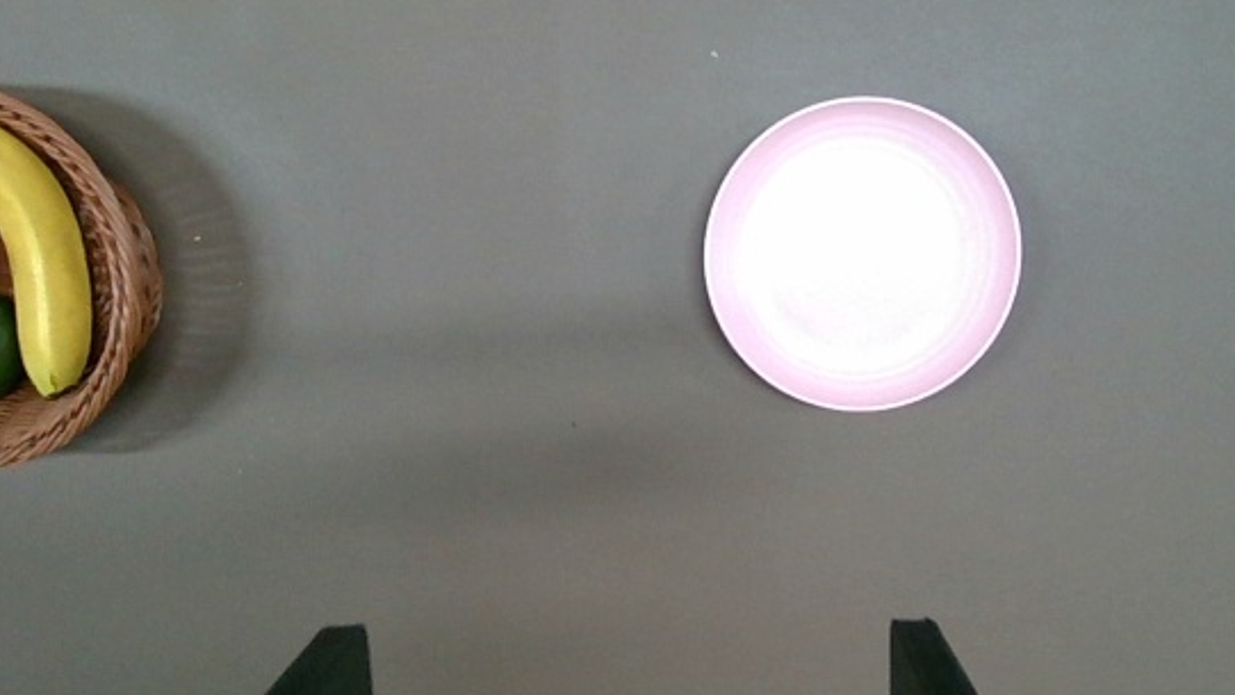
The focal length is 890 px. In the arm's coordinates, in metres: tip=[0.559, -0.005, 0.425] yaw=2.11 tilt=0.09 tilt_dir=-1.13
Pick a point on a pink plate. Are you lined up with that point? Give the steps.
Pink plate: at (862, 242)
Spot straight below the gripper: (722, 336)
Gap right in the image ≈ 0.092 m
Gap up in the image ≈ 0.062 m
Image right, in the arm's axes = (cos(yaw), sin(yaw)) = (cos(2.11), sin(2.11)) = (-0.513, 0.858)
Image up, in the arm's axes = (-sin(yaw), cos(yaw)) = (-0.858, -0.513)
Move = gap right × image right + gap up × image up = 0.092 × (-0.513, 0.858) + 0.062 × (-0.858, -0.513) = (-0.100, 0.047) m
Target = tip + move = (0.559, -0.005) + (-0.100, 0.047) = (0.459, 0.042) m
Distance to move = √((-0.100)² + 0.047²) = 0.110 m
Lined up (within 0.02 m)? 0.110 ≥ 0.02, so no
